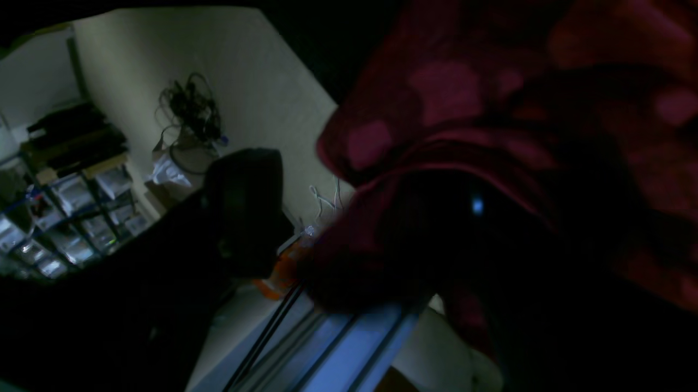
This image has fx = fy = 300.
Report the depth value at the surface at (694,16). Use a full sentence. The picture puts the surface at (694,16) at a depth of 71 millimeters.
